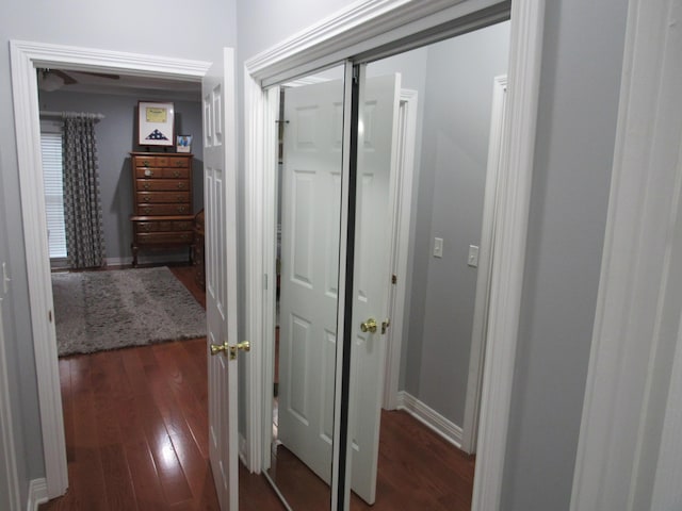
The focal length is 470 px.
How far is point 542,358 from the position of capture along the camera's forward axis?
823 mm

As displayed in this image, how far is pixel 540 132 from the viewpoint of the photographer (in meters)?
0.79

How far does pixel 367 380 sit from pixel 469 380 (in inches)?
15.9

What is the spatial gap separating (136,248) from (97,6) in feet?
16.7

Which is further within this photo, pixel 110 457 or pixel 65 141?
pixel 65 141

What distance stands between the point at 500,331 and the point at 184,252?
694 cm

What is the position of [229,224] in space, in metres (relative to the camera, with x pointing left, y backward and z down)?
(0.38, -1.63, -0.11)

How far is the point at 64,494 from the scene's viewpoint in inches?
86.7

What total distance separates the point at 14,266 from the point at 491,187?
191cm

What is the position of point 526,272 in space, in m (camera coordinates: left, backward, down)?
(-0.33, -0.83, 0.03)

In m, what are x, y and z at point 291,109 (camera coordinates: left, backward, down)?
(0.22, -2.07, -0.65)

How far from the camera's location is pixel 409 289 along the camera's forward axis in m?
1.91

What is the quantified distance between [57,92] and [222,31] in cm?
522

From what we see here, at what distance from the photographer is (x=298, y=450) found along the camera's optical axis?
2289 mm

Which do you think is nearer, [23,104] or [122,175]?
[23,104]

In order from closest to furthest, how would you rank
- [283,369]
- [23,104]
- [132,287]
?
[23,104]
[283,369]
[132,287]

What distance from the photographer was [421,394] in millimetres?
1943

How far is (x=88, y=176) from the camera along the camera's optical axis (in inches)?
252

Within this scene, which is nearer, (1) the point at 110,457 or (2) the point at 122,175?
(1) the point at 110,457

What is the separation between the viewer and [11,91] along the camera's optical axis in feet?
6.09

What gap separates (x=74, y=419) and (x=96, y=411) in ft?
0.45

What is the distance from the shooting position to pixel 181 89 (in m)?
6.38

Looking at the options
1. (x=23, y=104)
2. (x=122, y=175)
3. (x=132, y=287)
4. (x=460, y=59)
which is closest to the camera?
(x=460, y=59)
